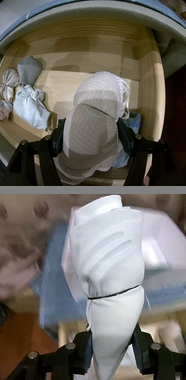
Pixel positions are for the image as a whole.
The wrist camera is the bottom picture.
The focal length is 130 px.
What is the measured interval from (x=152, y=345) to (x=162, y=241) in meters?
0.385

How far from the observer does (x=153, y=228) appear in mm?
376

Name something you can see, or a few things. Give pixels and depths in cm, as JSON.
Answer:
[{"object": "drawer", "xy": [64, 331], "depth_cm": 35.4}, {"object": "white box", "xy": [165, 249], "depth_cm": 34.4}, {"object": "patterned beige curtain", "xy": [31, 195], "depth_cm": 31.7}, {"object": "blue-topped cabinet", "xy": [167, 297], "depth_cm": 29.0}]

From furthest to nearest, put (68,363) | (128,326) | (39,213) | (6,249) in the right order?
(6,249) > (39,213) > (128,326) > (68,363)

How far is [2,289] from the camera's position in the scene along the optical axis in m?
0.562

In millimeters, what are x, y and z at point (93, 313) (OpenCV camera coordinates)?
(0, 19, 89)

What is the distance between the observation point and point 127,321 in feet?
0.285

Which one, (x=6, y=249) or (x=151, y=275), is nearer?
(x=151, y=275)

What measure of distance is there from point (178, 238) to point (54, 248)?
37.5 centimetres

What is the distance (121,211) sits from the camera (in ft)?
0.232

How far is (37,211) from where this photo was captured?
39.4cm

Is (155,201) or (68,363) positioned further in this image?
(155,201)

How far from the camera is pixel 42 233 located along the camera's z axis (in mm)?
498

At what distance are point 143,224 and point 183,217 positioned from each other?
0.718 feet

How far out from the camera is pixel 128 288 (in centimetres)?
8.3

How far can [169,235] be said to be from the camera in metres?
0.309

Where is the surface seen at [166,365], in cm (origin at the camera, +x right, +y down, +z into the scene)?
(3.8, 4.3, 5.2)

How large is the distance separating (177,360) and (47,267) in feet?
1.209
